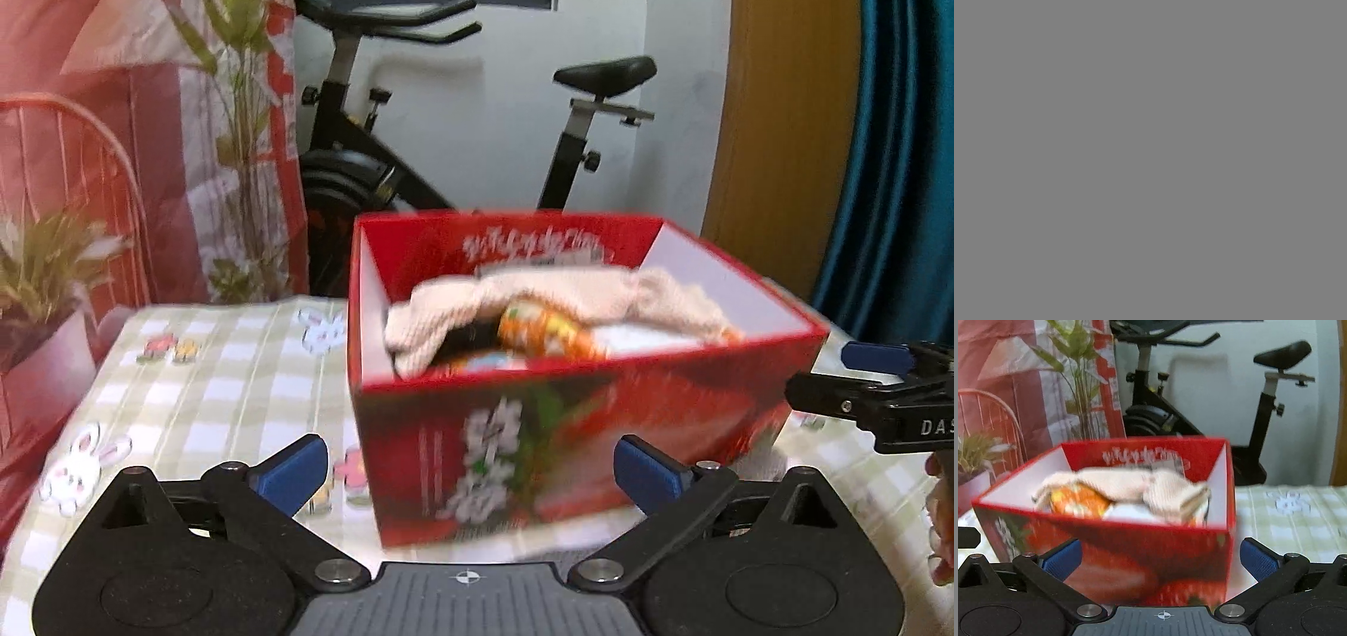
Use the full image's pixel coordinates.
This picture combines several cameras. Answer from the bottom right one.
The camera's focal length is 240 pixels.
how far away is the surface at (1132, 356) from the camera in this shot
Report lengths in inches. I'd estimate 46.8 inches.
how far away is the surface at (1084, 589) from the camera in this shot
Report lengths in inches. I'd estimate 9.5 inches.
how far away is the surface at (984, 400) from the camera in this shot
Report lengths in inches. I'd estimate 21.9 inches.
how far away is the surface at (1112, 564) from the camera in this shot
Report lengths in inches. I'd estimate 8.1 inches.
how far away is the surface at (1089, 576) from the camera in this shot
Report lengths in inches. I'd estimate 8.9 inches.
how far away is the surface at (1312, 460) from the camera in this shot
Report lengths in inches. I'd estimate 42.7 inches.
